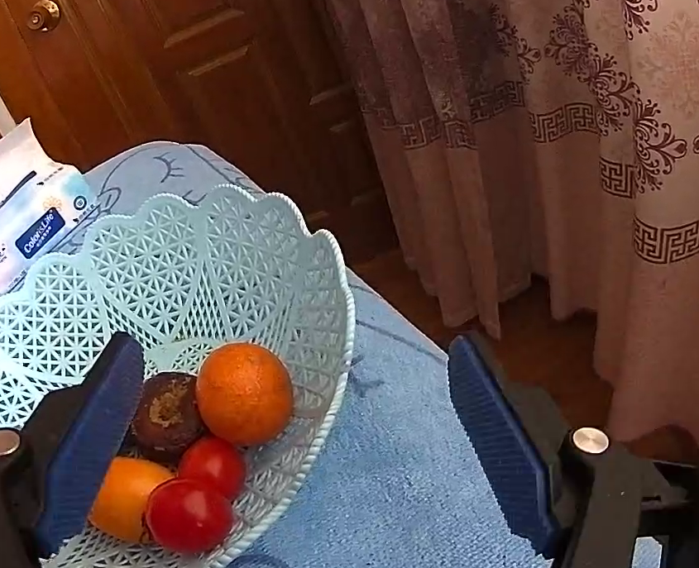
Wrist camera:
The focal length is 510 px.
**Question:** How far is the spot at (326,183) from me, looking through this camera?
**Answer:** Approximately 125.3 centimetres.

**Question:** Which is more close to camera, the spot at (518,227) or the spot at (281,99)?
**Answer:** The spot at (518,227), it seems.

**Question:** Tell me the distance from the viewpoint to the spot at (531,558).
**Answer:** Somewhere near 13.8 centimetres.

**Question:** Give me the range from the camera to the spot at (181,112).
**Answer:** Looks like 106.0 centimetres.

